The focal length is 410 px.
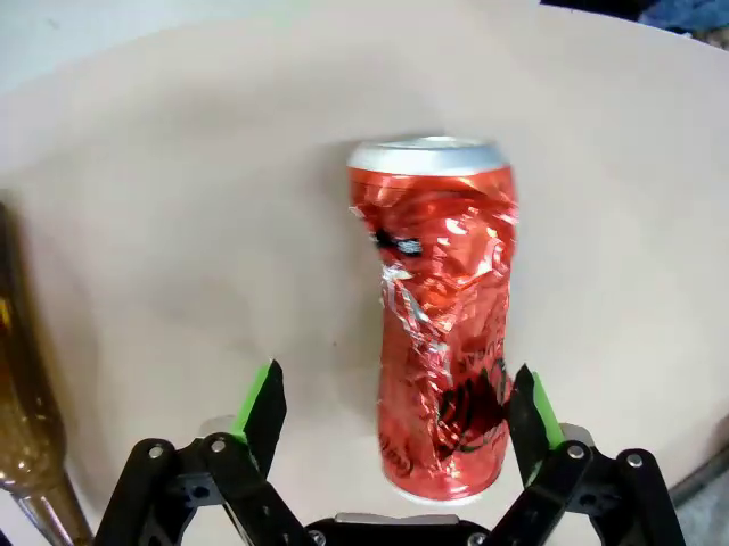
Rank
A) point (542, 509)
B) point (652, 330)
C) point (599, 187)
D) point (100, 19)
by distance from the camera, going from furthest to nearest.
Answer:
point (652, 330) > point (599, 187) > point (100, 19) > point (542, 509)

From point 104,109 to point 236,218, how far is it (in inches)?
2.79

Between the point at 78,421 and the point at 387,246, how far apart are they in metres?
0.172

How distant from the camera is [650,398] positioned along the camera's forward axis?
20.8 cm

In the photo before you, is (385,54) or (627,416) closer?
(385,54)

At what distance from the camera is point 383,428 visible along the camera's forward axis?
5.69 inches

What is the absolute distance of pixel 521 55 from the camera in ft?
0.474

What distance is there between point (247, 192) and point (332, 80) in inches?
2.04

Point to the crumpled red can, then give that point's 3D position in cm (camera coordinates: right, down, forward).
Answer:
(444, 330), at (2.4, 1.6, 12.3)

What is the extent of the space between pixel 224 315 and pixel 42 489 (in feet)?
0.422

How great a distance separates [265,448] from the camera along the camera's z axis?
11.6 cm

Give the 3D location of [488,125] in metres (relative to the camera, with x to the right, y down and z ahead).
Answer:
(0.049, -0.061, 0.151)

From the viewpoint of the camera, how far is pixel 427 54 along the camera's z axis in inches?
5.53

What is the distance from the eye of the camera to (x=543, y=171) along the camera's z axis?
15.9cm

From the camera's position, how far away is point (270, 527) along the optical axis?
7.0 cm

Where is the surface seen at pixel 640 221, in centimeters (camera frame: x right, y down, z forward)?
(13.8, -2.9, 17.3)

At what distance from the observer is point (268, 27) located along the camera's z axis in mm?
130

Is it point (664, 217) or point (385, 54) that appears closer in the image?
point (385, 54)
